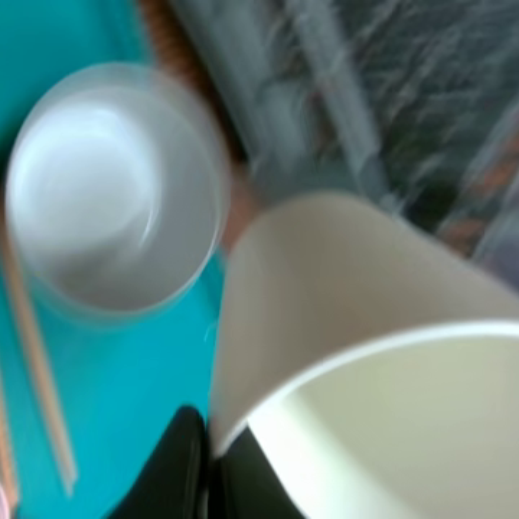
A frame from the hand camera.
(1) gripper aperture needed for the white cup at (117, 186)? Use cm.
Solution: About 11.7 centimeters.
